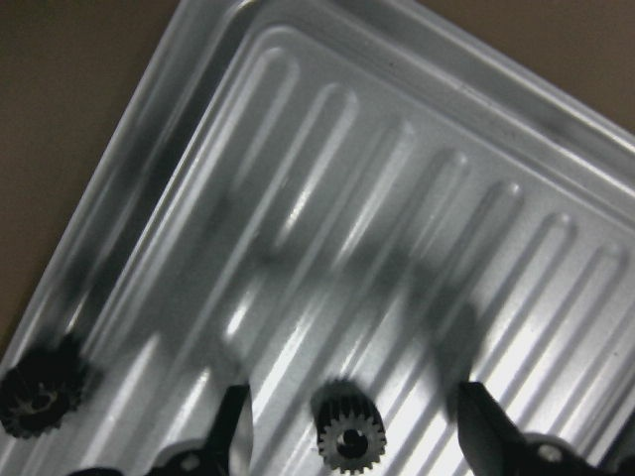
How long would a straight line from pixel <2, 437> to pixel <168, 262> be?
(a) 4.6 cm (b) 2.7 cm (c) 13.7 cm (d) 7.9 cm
d

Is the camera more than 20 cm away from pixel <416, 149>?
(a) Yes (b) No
b

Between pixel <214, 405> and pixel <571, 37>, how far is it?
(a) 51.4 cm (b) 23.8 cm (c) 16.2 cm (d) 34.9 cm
c

